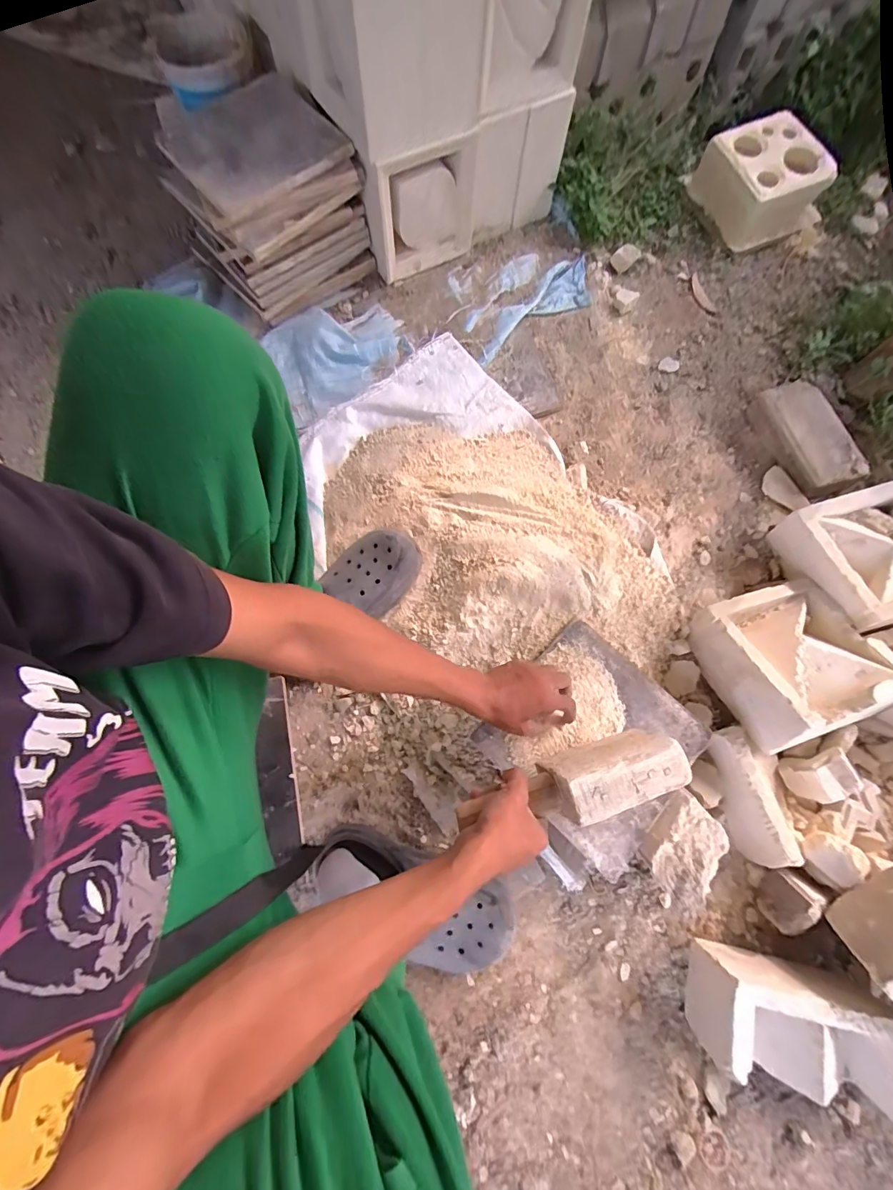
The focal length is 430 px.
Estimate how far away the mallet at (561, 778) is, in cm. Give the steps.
Opposite edges: (461, 828), (686, 754)
Physical size ≈ 25.8 cm
Size in pixels = √((686 - 461)² + (828 - 754)²) = 237 px
Distance from the camera = focal length · physical size / size in pixels = 430 · 25.8 / 237 = 46.8 cm
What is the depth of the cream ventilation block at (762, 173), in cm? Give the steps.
Opposite edges: (709, 221), (817, 139)
Physical size ≈ 31.5 cm
Size in pixels = √((817 - 709)² + (221 - 139)²) = 136 px
Distance from the camera = focal length · physical size / size in pixels = 430 · 31.5 / 136 = 99.6 cm
